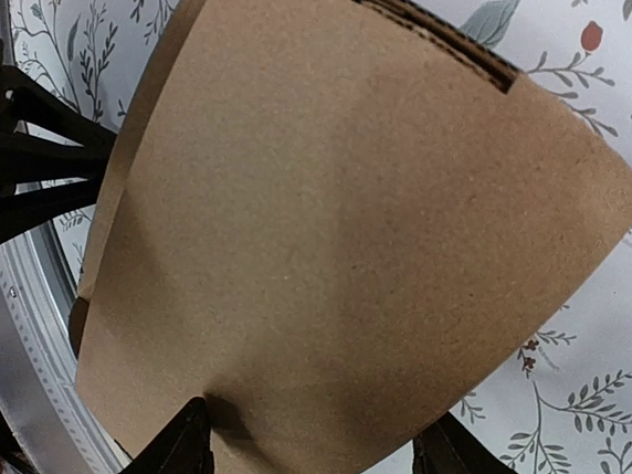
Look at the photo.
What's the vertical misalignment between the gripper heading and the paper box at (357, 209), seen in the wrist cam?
Up 6.2cm.
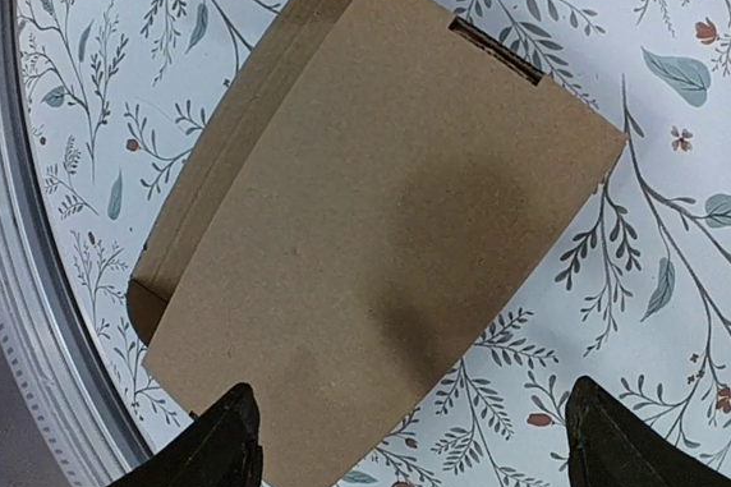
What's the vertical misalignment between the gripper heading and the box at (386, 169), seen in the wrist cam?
Up 3.8cm.
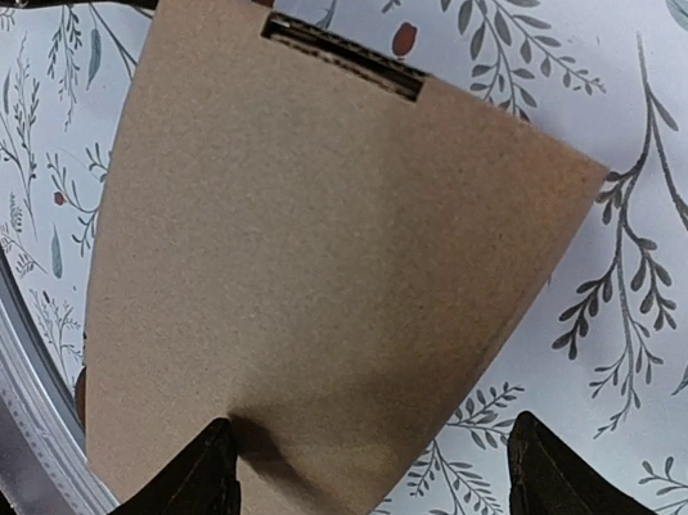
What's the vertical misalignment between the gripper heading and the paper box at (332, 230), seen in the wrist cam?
Up 5.4cm.
